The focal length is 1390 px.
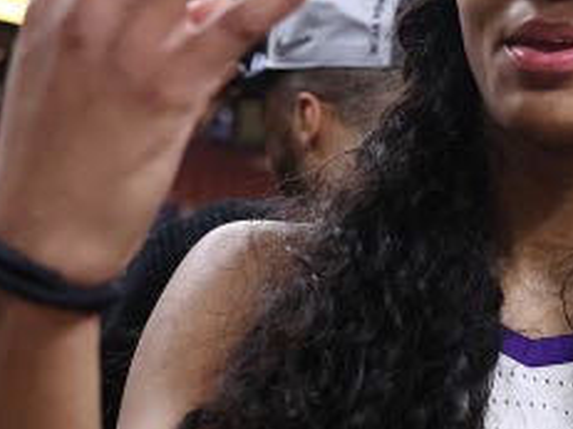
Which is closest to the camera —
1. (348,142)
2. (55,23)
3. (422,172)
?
(55,23)

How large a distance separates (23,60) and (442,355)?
593 millimetres

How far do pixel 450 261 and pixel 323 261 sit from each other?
0.40 feet

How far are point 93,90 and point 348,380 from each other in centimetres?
57

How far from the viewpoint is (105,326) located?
72.5 inches

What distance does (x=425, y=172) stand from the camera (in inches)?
55.4

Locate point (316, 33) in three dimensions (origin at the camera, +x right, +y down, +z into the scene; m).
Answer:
(0.05, -0.29, 2.20)

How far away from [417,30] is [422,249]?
29cm

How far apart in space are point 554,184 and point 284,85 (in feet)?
2.98

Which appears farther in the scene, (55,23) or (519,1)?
(519,1)

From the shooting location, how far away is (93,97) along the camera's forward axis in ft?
2.48

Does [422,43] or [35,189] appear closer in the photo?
[35,189]

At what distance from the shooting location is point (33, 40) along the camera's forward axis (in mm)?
776

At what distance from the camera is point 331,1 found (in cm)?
223

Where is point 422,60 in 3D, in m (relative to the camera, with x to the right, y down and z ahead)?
(0.15, -0.17, 1.50)

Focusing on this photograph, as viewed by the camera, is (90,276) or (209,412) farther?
(209,412)

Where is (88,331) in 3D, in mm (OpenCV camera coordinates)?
(-110, 65, 800)

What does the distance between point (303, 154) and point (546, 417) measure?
1.02 metres

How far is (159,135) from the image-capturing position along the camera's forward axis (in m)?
0.77

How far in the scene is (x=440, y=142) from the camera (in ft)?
4.66

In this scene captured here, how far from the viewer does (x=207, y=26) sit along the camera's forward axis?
76 cm

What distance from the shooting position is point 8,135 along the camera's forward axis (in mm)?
786

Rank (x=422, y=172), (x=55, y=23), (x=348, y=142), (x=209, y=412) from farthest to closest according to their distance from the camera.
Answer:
(x=348, y=142), (x=422, y=172), (x=209, y=412), (x=55, y=23)
